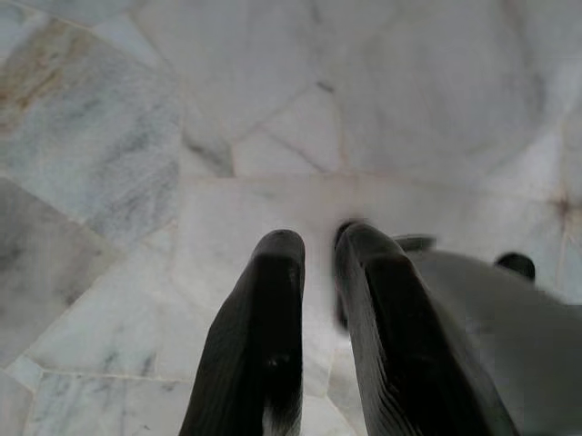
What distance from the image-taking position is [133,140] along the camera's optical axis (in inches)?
27.01

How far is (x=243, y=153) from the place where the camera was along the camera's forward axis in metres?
0.669

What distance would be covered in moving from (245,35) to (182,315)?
0.529 meters

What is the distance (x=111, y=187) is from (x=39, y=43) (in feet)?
1.017

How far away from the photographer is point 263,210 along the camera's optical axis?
2.193 feet

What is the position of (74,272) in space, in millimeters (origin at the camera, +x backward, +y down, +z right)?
(-698, 107, -419)

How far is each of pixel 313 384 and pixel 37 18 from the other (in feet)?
2.825

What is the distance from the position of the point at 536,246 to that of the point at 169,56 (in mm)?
741

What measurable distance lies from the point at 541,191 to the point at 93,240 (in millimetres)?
820

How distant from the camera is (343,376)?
0.663 metres

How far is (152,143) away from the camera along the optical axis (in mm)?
683

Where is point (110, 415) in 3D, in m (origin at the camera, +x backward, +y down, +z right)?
(-0.697, 0.382, -0.350)

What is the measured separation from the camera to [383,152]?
649 mm

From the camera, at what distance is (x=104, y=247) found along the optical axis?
694 mm

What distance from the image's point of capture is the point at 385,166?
0.649m

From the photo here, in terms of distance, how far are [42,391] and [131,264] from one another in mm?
306

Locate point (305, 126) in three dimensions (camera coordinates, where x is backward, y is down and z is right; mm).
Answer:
(-659, -161, 21)

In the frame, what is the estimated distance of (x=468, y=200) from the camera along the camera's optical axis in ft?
2.106
